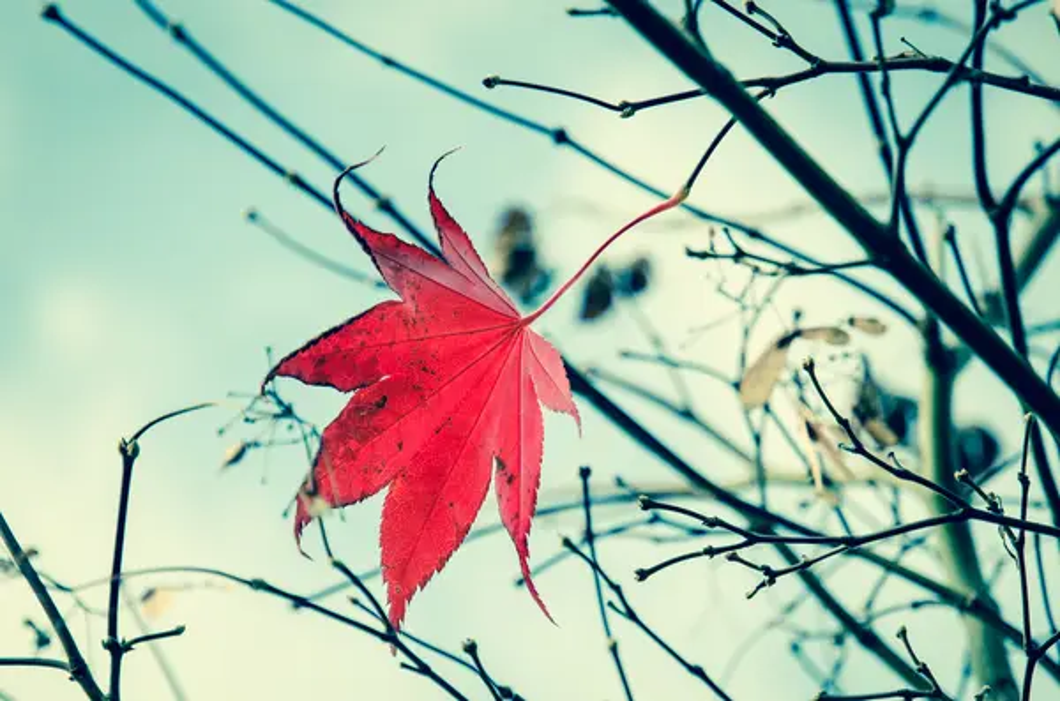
The red maple leaf at column 435, row 401 has a depth from the camera of 24.9 centimeters.
